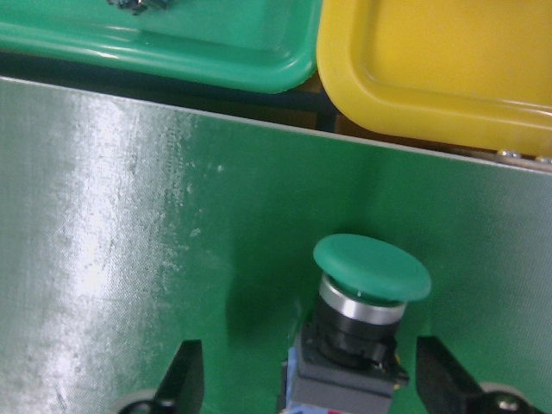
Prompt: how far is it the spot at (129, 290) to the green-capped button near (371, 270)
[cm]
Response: roughly 9.3 cm

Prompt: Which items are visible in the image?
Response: A push button, two dark gripper fingers, a green tray, a yellow tray and a green work surface are visible.

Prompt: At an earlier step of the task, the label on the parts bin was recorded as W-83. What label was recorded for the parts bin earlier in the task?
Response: The label recorded for the parts bin was W-83.

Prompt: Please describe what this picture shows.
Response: The picture shows a push button with a green mushroom-shaped cap positioned between two dark gripper fingers above a green surface, with a green tray and a yellow tray at the top.

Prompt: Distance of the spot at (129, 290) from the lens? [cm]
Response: 15.7 cm or so.

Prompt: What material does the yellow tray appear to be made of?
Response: Glossy, rigid plastic.

